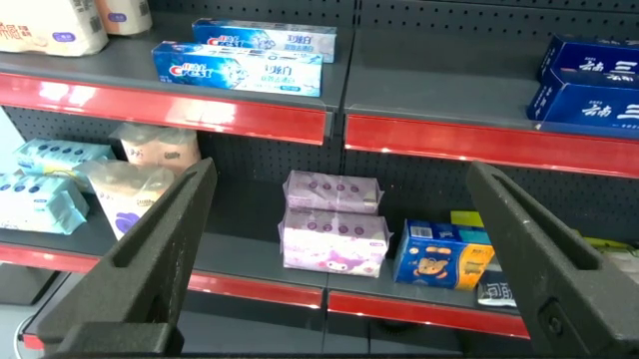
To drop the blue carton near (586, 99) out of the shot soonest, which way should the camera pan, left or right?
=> Left
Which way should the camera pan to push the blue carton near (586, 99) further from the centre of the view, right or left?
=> Left
